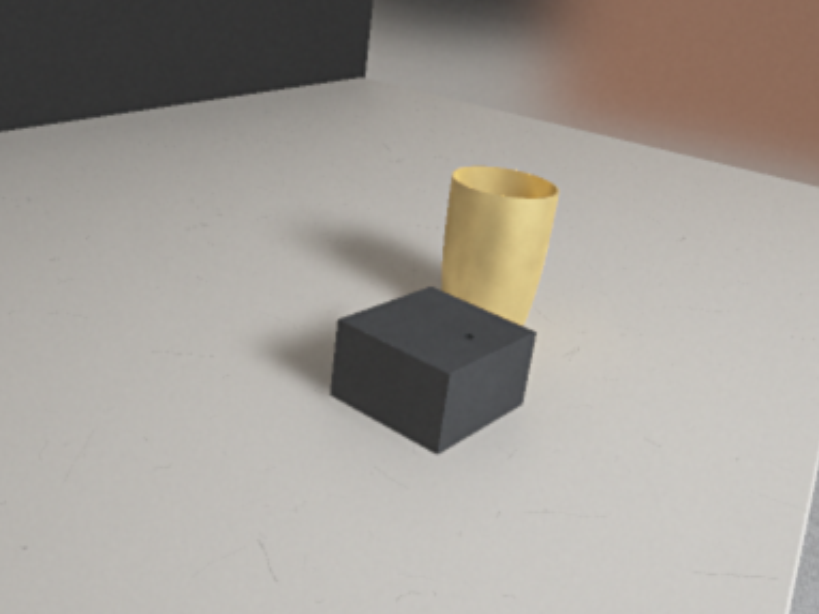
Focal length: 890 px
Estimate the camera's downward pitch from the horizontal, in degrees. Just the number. 24
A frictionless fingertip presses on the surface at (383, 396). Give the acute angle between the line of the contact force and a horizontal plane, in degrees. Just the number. 0
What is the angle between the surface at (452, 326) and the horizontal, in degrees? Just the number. 1
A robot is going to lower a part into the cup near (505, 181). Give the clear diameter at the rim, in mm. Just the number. 83
